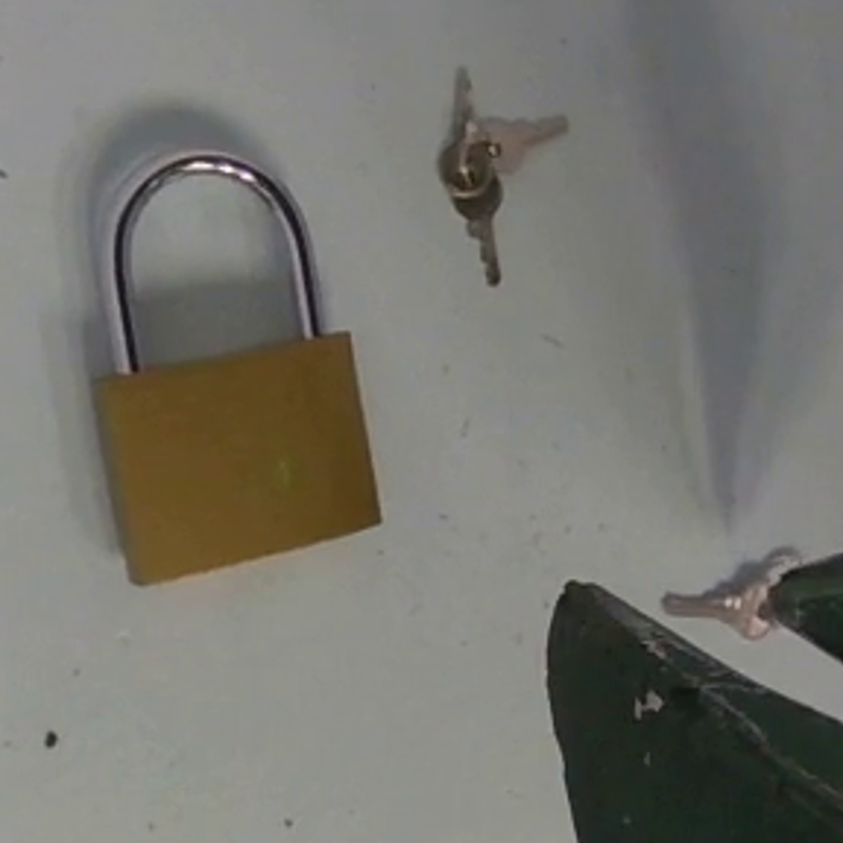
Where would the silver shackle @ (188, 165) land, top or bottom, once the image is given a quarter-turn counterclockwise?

bottom

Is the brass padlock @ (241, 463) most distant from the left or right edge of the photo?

right

